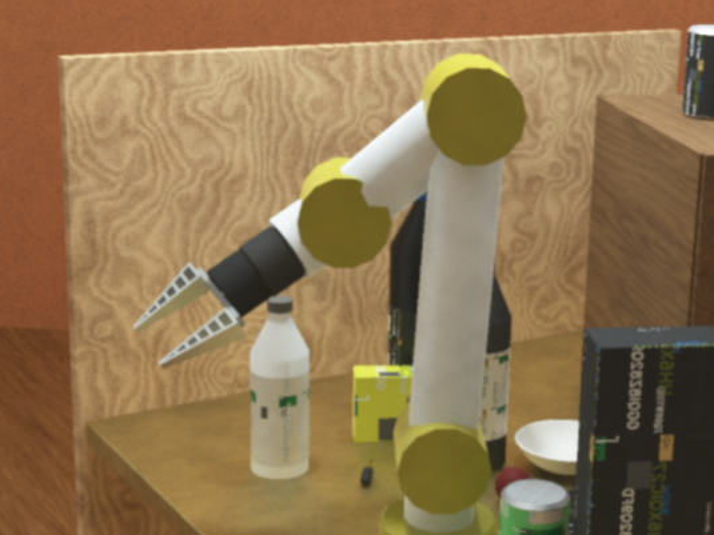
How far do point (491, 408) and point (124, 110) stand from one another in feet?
1.924

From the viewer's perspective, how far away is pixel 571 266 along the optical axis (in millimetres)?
2181

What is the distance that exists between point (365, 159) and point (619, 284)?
0.518 m

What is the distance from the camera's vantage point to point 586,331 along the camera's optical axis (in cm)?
126.0

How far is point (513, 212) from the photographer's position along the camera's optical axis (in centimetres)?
209.8

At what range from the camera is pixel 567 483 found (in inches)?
65.02

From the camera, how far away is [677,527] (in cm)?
126.8

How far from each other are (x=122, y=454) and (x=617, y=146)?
0.734 m

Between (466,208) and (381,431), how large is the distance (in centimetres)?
49.2

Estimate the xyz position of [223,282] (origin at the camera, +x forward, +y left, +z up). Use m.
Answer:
(1.415, 0.134, -0.015)

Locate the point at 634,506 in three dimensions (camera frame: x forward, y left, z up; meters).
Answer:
(1.259, -0.252, -0.217)

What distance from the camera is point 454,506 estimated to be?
1.425 m

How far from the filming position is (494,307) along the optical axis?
64.51 inches

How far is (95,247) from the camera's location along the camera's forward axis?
1780 mm

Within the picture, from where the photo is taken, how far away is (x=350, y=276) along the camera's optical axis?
198.1 centimetres

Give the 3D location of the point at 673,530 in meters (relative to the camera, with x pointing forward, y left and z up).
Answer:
(1.269, -0.289, -0.241)
